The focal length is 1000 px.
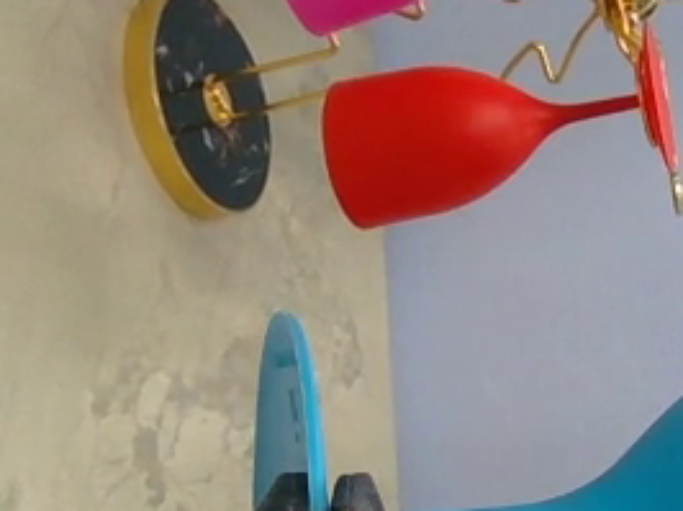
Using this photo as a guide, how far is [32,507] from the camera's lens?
48.8cm

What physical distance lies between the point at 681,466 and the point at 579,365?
783mm

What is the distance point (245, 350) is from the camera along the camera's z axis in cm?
70.9

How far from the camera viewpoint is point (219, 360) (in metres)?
0.68

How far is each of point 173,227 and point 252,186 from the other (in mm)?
87

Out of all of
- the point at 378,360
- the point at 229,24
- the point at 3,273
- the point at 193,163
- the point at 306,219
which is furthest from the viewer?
the point at 378,360

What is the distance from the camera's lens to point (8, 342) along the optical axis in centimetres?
49.3

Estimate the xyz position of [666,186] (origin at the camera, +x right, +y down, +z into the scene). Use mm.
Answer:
(308, -65, 941)

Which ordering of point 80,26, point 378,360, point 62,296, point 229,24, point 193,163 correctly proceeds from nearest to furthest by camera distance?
point 62,296, point 80,26, point 193,163, point 229,24, point 378,360

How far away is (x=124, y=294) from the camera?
23.19 inches

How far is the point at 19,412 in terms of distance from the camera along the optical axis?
492 mm

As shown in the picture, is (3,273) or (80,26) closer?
(3,273)

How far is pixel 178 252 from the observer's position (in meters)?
0.65

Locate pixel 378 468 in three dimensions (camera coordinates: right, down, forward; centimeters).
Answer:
(3.4, 19.4, 89.9)

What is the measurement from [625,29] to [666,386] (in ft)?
1.43

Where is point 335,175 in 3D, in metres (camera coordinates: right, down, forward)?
(-0.003, -0.040, 0.521)

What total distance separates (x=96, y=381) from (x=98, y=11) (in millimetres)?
224

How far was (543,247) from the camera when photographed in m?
0.97

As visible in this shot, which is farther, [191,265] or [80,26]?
[191,265]

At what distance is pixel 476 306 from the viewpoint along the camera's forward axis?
0.99 meters

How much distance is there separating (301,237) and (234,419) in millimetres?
199

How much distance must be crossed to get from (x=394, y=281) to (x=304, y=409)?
2.901ft

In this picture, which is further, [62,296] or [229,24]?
[229,24]
